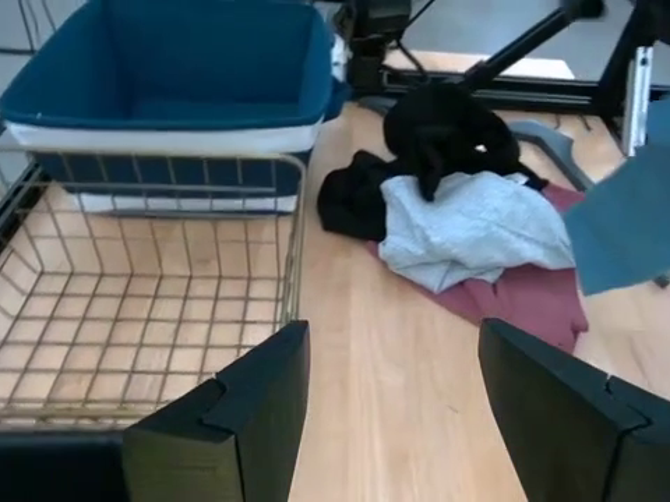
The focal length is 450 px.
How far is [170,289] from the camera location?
0.429m

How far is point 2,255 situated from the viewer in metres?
0.448

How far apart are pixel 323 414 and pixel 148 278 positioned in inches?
8.47

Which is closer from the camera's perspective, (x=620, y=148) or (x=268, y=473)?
(x=268, y=473)

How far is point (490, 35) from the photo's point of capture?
2.637m

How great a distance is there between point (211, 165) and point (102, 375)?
0.197m

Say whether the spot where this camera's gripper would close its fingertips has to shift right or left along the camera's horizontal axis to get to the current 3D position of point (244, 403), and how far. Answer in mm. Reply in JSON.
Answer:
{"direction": "left", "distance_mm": 27}

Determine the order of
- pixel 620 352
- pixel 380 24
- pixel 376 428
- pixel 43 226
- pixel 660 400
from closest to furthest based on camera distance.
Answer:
pixel 660 400 → pixel 376 428 → pixel 620 352 → pixel 43 226 → pixel 380 24

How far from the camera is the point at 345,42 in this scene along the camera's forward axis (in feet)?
2.022

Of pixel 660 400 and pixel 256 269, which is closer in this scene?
pixel 660 400

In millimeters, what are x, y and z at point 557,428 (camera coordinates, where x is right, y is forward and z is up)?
(36, 71, -29)

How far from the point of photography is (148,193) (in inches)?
17.48

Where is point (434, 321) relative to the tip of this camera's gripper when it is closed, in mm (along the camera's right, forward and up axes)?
(78, 305, -45)

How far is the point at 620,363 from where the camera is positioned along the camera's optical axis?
38.9 centimetres

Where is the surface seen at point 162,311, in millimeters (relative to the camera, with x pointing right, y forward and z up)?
(-156, 412, -55)

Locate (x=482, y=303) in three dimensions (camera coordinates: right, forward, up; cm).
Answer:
(13.5, 41.0, -4.8)

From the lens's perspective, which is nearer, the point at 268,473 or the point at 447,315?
the point at 268,473

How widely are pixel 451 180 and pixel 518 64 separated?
407 mm

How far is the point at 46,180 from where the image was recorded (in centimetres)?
52.0

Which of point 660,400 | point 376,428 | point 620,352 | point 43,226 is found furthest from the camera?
point 43,226

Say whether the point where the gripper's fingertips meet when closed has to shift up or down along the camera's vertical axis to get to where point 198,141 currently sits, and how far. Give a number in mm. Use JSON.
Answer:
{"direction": "up", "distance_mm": 114}

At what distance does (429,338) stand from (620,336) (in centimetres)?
18.0

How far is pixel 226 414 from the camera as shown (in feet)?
0.205

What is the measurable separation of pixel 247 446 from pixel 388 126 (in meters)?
0.502

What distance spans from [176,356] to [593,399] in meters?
0.367

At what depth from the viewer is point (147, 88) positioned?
0.618 metres

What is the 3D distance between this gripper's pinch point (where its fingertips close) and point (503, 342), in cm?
2.8
